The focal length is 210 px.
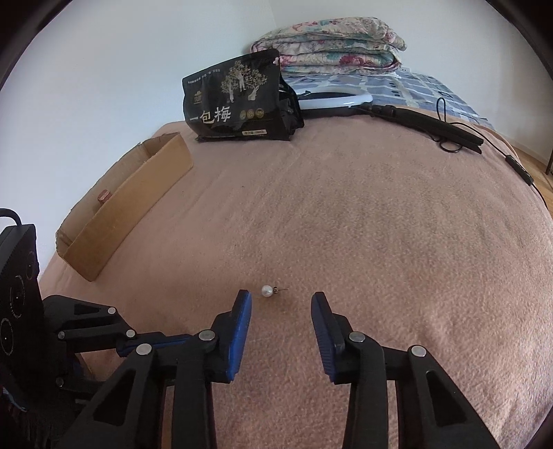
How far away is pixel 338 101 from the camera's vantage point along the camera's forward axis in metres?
0.315

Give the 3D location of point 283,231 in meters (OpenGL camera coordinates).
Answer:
(0.005, 0.007, -0.186)

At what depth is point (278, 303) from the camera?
14.4cm

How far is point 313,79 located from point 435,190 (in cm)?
83.4

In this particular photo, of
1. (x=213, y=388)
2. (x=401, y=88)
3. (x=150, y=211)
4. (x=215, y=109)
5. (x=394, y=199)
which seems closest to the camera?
(x=213, y=388)

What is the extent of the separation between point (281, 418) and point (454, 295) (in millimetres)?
143

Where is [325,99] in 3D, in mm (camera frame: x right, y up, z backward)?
(86, 254, -318)

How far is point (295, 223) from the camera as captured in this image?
188 mm

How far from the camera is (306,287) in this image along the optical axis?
5.77 inches

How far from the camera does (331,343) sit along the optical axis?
0.075 metres

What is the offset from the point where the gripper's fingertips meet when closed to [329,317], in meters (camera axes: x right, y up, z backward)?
(0.023, 0.001, 0.038)

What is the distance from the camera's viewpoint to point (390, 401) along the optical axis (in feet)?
0.278

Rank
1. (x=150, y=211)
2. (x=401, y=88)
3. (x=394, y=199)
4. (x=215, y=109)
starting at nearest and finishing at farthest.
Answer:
(x=394, y=199) → (x=150, y=211) → (x=215, y=109) → (x=401, y=88)

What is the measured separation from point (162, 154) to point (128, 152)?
0.573ft

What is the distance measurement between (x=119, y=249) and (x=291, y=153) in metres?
0.272

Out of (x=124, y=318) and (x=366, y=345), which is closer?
(x=366, y=345)

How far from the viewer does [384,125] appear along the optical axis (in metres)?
0.287

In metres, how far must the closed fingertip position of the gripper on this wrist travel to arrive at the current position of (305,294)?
0.023

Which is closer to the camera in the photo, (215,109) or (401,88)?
(215,109)

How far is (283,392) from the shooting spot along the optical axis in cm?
10.5

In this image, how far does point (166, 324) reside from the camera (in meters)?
0.151

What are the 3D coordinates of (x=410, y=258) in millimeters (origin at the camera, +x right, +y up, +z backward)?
(101, -14, -140)

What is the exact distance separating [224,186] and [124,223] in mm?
151

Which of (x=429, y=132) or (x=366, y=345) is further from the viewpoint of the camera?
(x=429, y=132)

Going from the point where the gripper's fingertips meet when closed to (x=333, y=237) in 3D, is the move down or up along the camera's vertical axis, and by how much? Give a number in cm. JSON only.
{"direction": "up", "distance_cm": 3.8}

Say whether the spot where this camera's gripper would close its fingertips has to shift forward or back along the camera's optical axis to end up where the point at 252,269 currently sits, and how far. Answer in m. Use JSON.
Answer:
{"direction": "forward", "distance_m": 0.039}

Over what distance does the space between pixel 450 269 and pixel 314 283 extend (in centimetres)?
11.0
